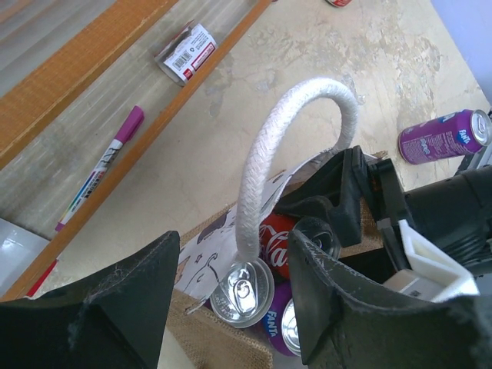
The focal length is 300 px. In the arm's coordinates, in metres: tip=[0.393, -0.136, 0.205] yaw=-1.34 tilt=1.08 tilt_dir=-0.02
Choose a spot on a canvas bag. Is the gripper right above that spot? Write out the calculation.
Canvas bag: pixel (226, 240)
Spot straight below the gripper: (233, 237)
Gap right in the picture ≈ 0.018 m, after correcting for the viewing angle (in raw pixels, the point is left of the landing spot)
Gap up in the picture ≈ 0.000 m
Picture right, in the arm's axes = (cos(yaw), sin(yaw)) = (cos(-1.34), sin(-1.34)) = (0.229, -0.973)
Picture up, in the arm's axes = (-sin(yaw), cos(yaw)) = (0.973, 0.229)
Move = gap right × picture right + gap up × picture up = 0.018 × (0.229, -0.973) + 0.000 × (0.973, 0.229) = (0.004, -0.018) m
Goal = tip + move = (0.393, -0.136) + (0.004, -0.018) = (0.397, -0.154) m
Length of the move = √(0.004² + (-0.018)²) = 0.018 m
Lined up (within 0.02 m)? 0.018 < 0.02, so yes
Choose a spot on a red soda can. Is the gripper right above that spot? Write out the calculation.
Red soda can: pixel (275, 227)
Spot straight below the gripper: (233, 237)
Gap right in the picture ≈ 0.067 m
Gap up in the picture ≈ 0.011 m
Picture right, in the arm's axes = (cos(yaw), sin(yaw)) = (cos(-1.34), sin(-1.34)) = (0.229, -0.973)
Picture up, in the arm's axes = (-sin(yaw), cos(yaw)) = (0.973, 0.229)
Move = gap right × picture right + gap up × picture up = 0.067 × (0.229, -0.973) + 0.011 × (0.973, 0.229) = (0.026, -0.063) m
Goal = tip + move = (0.393, -0.136) + (0.026, -0.063) = (0.419, -0.199) m
Length of the move = √(0.026² + (-0.063)²) = 0.068 m
Lined up (within 0.02 m)? 0.068 ≥ 0.02, so no
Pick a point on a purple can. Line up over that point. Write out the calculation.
Purple can: pixel (458, 134)
Spot straight below the gripper: (233, 237)
Gap right in the picture ≈ 0.377 m
Gap up in the picture ≈ 0.148 m
Picture right, in the arm's axes = (cos(yaw), sin(yaw)) = (cos(-1.34), sin(-1.34)) = (0.229, -0.973)
Picture up, in the arm's axes = (-sin(yaw), cos(yaw)) = (0.973, 0.229)
Move = gap right × picture right + gap up × picture up = 0.377 × (0.229, -0.973) + 0.148 × (0.973, 0.229) = (0.230, -0.333) m
Goal = tip + move = (0.393, -0.136) + (0.230, -0.333) = (0.623, -0.469) m
Length of the move = √(0.230² + (-0.333)²) = 0.405 m
Lined up before moving (within 0.02 m)? 0.405 ≥ 0.02, so no
